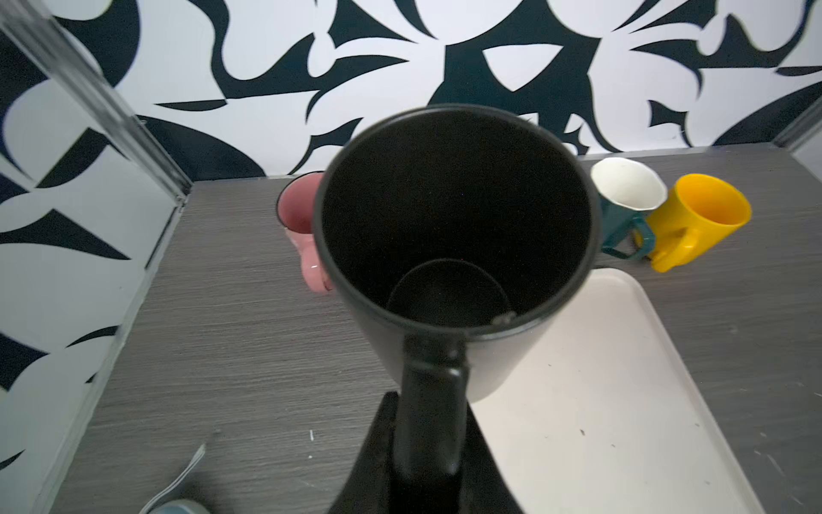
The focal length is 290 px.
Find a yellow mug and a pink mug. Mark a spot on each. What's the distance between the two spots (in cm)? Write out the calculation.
Yellow mug: pixel (706, 202), depth ≈ 38.4 cm
Pink mug: pixel (295, 202), depth ≈ 34.4 cm
Gap in the image plane ≈ 53.2 cm
Depth gap = 38.4 − 34.4 = 4.0 cm
Distance = √(gap in the image plane² + depth gap²) = √(53.2² + 4.0²) = 53.4 cm
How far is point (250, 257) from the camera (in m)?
0.424
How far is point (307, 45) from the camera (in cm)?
39.1
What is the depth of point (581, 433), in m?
0.307
